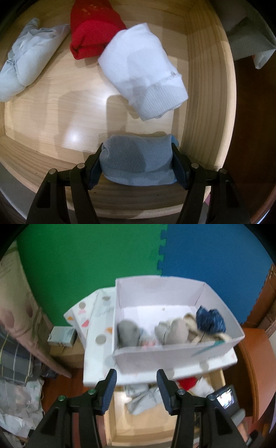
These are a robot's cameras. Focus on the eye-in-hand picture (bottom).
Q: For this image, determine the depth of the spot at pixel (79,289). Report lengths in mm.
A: 427
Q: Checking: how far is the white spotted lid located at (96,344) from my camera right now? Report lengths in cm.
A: 27.8
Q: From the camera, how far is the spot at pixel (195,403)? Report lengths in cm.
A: 6.4
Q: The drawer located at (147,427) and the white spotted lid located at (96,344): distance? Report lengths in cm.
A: 31.8
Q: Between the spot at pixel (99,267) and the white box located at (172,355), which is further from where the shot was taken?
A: spot at pixel (99,267)
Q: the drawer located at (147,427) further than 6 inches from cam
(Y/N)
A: Y
